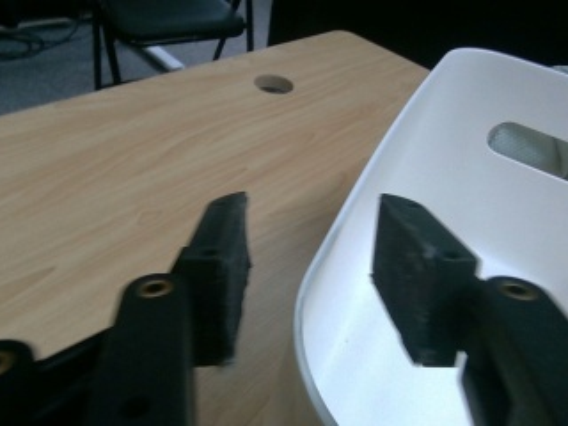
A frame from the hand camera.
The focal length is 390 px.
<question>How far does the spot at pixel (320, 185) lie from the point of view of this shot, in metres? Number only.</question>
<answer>0.356</answer>
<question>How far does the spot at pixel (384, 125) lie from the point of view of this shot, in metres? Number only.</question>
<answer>0.453</answer>
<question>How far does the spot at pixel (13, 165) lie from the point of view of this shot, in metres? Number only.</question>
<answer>0.314</answer>
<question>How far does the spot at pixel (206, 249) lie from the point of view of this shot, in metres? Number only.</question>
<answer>0.084</answer>
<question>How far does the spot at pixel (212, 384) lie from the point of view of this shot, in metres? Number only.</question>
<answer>0.217</answer>
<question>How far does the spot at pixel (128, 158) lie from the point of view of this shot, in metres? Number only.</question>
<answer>0.342</answer>
